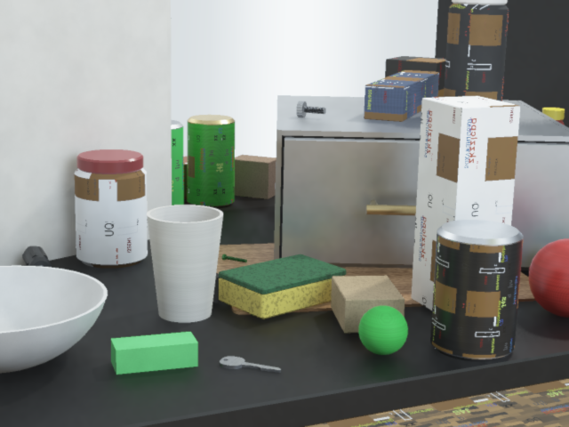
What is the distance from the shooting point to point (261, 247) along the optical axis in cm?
121.3

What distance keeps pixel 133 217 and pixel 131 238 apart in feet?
0.08

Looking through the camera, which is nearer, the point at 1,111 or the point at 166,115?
the point at 1,111

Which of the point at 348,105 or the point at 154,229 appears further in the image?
the point at 348,105

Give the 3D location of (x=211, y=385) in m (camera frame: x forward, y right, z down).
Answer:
(0.823, -0.059, 0.138)

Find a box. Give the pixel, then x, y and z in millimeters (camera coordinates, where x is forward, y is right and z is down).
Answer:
(399, 95), at (1180, 133, -136)

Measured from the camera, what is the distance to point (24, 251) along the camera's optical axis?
1.12 m

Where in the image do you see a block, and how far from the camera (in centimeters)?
(154, 352), 84.6 centimeters

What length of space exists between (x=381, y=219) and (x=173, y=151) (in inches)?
13.65

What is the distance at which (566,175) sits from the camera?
43.66 inches

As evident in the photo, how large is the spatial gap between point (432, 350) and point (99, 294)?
29.8cm

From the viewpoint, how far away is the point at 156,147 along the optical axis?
4.038 ft

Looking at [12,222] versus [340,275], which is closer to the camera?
[340,275]

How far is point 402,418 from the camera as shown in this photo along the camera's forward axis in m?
2.73

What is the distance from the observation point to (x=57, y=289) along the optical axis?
93.7 cm

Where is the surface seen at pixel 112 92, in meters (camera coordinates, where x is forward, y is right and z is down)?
(1.171, -0.196, -0.139)

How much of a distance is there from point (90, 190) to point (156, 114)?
0.16 m

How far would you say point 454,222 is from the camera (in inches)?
35.84

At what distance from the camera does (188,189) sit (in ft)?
4.65
